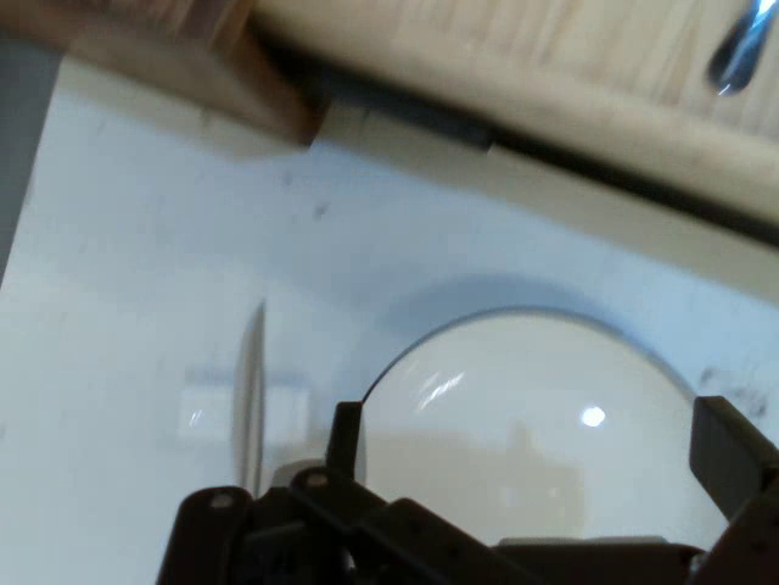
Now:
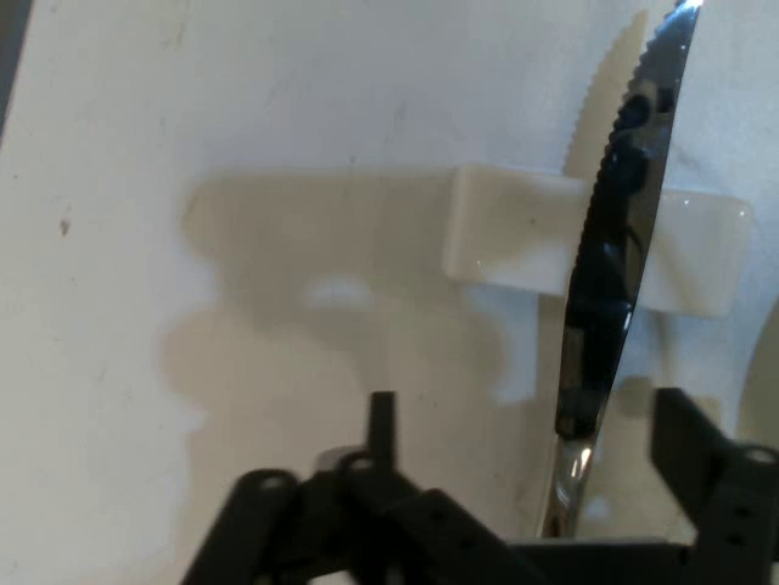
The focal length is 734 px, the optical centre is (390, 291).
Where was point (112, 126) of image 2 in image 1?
[20, 398]
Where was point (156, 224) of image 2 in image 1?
[41, 447]
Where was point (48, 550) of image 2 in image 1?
out of view
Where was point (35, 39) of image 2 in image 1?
out of view
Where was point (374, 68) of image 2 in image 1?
[146, 357]
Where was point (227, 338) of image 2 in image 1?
[76, 505]
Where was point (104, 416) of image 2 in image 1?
[12, 558]
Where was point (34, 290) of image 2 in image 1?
out of view
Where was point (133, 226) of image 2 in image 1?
[29, 448]
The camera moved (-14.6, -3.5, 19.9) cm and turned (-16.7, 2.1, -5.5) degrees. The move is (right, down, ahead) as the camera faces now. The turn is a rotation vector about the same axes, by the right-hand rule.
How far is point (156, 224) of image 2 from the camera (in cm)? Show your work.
Match in image 1: (41, 447)
Lens distortion: small
Without the rotation = (41, 447) rotated by (16.7, -2.1, 5.5) degrees = (9, 196)
Parallax in x = 9 - 156 = -147 px
Pixels from centre = 9 - 390 = -381 px
Depth = (focal length × move right - pixels from centre × move ahead) / parallax = (734 × (-14.6) - (-381) × 19.9) / (-147) = (-10716.4 - (-7581.9)) / (-147) = -3134.5 / (-147) = 21.3 cm
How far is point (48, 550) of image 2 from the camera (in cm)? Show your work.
Match in image 1: out of view, so can't triangulate
Depth ≈ 24.2 cm
